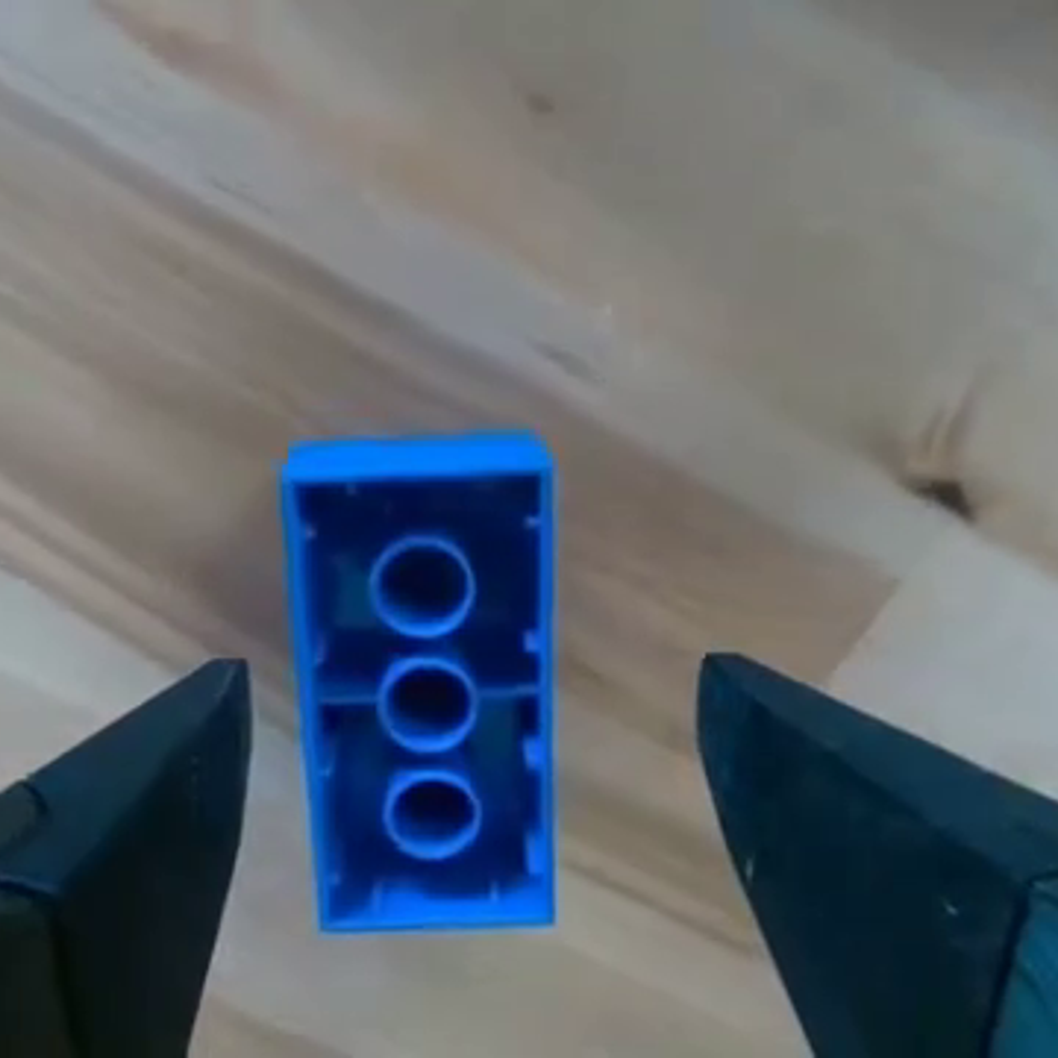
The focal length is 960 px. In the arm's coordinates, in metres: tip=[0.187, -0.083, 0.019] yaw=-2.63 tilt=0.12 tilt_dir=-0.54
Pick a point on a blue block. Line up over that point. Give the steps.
Blue block: pixel (421, 683)
Going straight down, the gripper lands at: (483, 648)
Error right in the picture ≈ -0.008 m
Error up in the picture ≈ -0.006 m
Picture right, in the arm's axes = (cos(yaw), sin(yaw)) = (cos(-2.63), sin(-2.63)) = (-0.872, -0.490)
Picture up, in the arm's axes = (-sin(yaw), cos(yaw)) = (0.490, -0.872)
Move = error right × picture right + error up × picture up = -0.008 × (-0.872, -0.490) + (-0.006) × (0.490, -0.872) = (0.004, 0.009) m
New position = tip + move = (0.187, -0.083) + (0.004, 0.009) = (0.191, -0.074) m
Distance to move = √(0.004² + 0.009²) = 0.010 m
Lined up before the move (within 0.02 m)? 0.010 < 0.02, so yes
